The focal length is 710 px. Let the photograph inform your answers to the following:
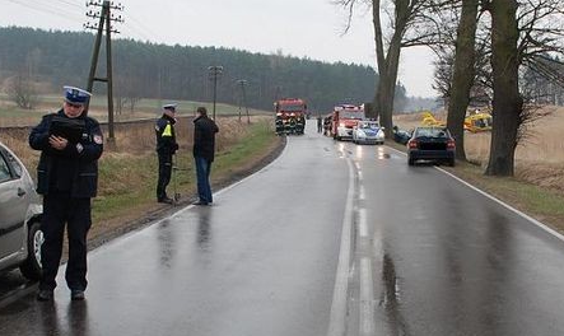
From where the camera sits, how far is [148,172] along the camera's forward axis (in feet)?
75.4

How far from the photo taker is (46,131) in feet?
21.0

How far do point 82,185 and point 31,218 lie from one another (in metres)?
1.29

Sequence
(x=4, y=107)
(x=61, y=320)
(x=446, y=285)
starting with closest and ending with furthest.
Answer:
(x=61, y=320), (x=446, y=285), (x=4, y=107)

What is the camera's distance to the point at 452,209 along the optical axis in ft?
47.5

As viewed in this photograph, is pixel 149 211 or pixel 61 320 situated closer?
pixel 61 320

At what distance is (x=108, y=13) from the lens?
3512cm

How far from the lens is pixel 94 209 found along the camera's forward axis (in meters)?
14.2

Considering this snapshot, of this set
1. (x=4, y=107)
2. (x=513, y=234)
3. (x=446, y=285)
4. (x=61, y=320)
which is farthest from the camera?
(x=4, y=107)

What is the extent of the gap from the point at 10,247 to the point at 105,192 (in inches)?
419

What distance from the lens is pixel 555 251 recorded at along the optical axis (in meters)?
10.1

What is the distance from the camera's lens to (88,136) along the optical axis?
6.58 metres

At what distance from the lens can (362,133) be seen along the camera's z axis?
4340 centimetres

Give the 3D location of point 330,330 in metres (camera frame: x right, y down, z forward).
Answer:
(0.39, 1.33, 5.94)

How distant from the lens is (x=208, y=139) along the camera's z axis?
14.2 m

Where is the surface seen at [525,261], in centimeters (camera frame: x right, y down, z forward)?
(305, 117, 921)

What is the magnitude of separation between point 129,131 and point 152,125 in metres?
9.27

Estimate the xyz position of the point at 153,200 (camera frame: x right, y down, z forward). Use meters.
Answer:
(-2.78, 0.70, 15.24)

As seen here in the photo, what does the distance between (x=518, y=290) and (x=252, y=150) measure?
2788 centimetres

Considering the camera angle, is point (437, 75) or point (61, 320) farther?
point (437, 75)

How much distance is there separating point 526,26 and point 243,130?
40.0 meters

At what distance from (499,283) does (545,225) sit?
5226mm

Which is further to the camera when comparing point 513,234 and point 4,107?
point 4,107
